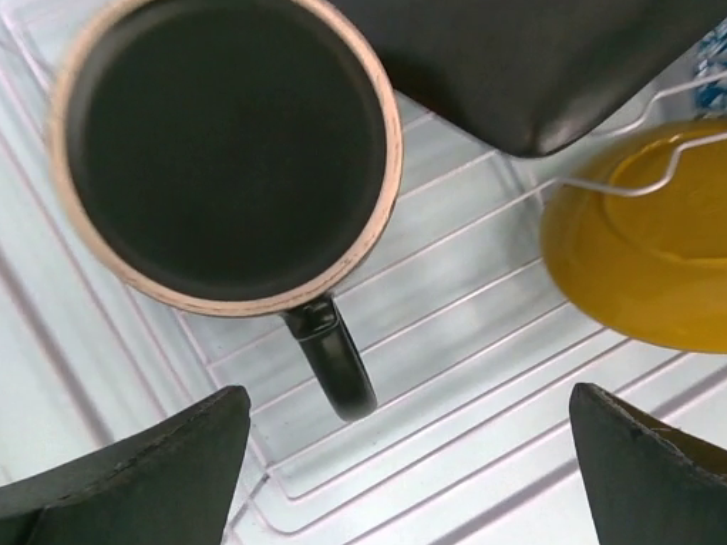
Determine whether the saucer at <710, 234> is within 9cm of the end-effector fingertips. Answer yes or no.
no

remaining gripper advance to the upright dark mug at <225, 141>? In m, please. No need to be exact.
About 0.07m.

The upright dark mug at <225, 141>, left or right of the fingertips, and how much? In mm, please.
Roughly 56mm to the left for the upright dark mug at <225, 141>.

